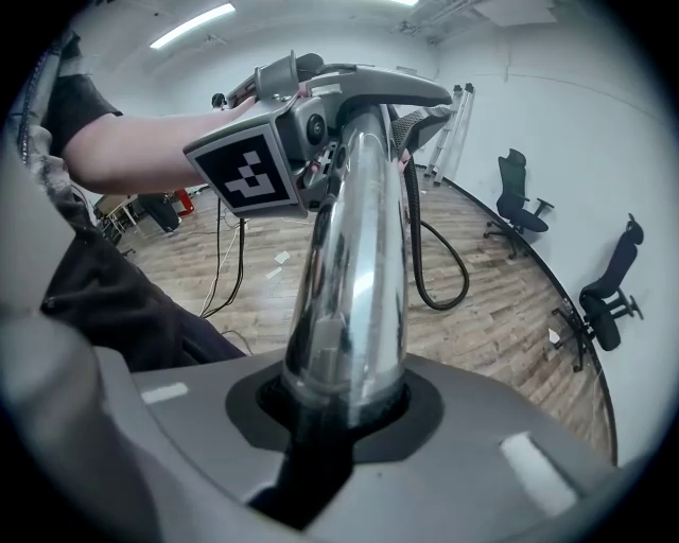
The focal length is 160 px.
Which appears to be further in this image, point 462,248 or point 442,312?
point 462,248

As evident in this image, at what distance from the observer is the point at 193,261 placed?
1.424 m

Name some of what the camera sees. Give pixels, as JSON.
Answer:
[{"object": "metal tube", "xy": [350, 265]}]

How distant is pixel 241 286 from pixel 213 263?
0.545 meters

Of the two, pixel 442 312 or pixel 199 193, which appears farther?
pixel 199 193

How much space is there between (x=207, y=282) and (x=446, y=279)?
207.7cm

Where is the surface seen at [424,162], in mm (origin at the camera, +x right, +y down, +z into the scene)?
(1997, -2356, 3029)

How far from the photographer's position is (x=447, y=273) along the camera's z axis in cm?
120.3

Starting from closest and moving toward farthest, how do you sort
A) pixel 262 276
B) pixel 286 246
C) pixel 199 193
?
pixel 262 276
pixel 286 246
pixel 199 193

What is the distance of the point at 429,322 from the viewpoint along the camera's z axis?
94.4 cm

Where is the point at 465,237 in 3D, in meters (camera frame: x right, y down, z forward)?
(1.446, -0.325, 1.521)

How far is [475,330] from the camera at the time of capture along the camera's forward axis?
0.858 m

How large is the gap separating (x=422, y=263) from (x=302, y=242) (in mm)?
1114

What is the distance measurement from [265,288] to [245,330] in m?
0.342

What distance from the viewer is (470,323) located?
89.4 cm

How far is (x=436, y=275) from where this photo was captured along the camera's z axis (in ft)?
3.927

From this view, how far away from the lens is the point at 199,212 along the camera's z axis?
2.246 metres

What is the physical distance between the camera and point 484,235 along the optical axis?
1.529 metres
